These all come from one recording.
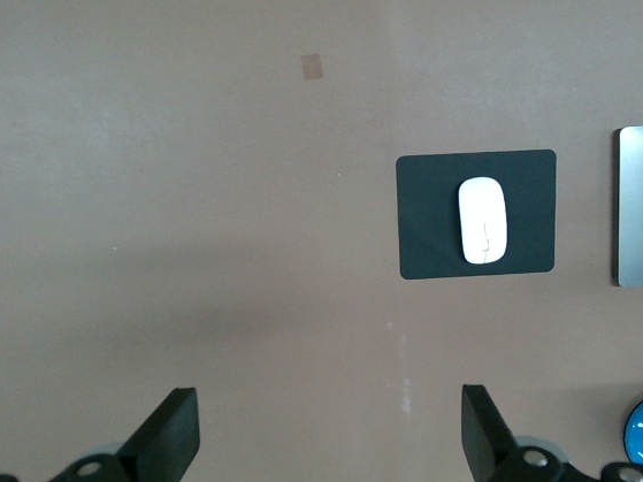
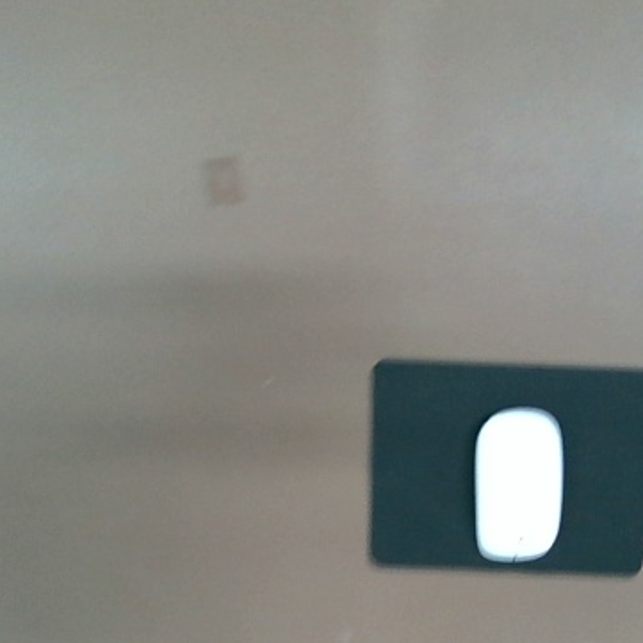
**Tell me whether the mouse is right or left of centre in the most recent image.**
Right.

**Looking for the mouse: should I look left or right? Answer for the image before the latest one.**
Right.

